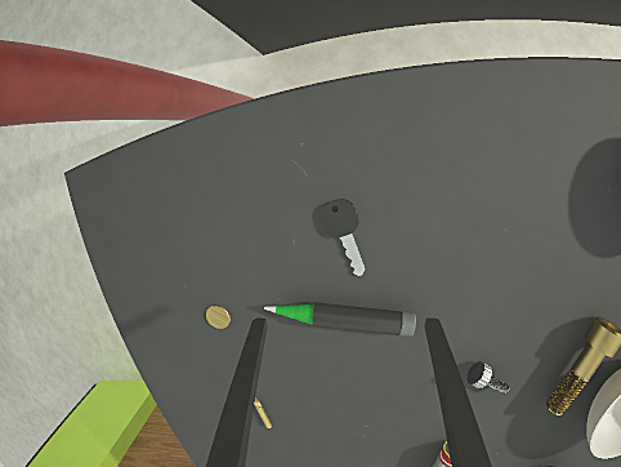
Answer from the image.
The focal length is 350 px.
Prompt: How far away from the viewer does the coin at (218, 316) sit? [m] Just the number.
Response: 0.244

Prompt: Estimate how far from the lens the key at (343, 228) is. [m] Just the number.
Response: 0.214

Prompt: If I'm looking through this camera, how far away is the marker at (351, 317)? [m] Just the number.
Response: 0.216

Prompt: Does point (525, 377) lie farther from the camera than point (93, 333)? Return a boolean.
Response: False

Prompt: Where along the depth axis is the bolt at (483, 377), counting from the camera? [m] Just the number.
Response: 0.214

